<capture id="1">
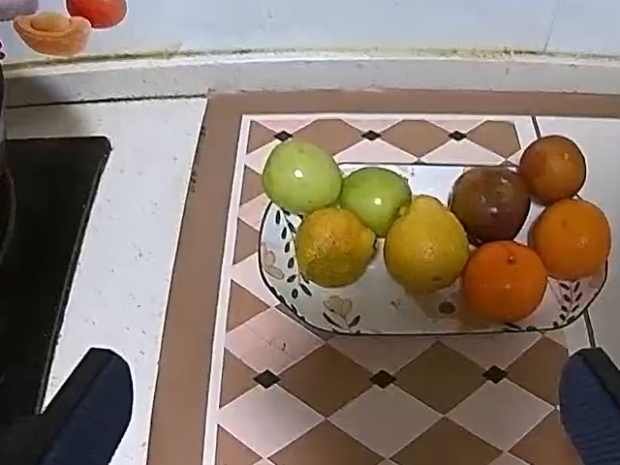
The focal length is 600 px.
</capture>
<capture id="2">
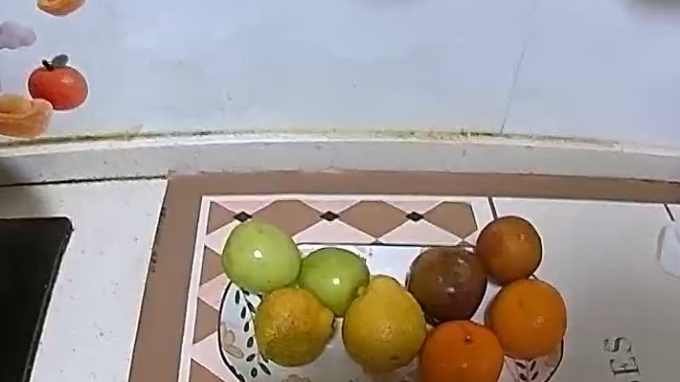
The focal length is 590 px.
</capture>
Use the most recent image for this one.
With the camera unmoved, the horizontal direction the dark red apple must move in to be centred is left.
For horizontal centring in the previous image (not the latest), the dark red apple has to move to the left.
